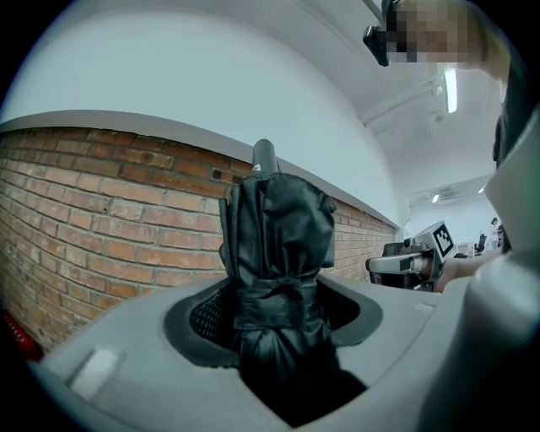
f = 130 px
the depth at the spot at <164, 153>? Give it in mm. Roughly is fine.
About 326 millimetres.

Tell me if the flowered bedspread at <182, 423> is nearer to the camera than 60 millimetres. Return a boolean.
I don't see a flowered bedspread.

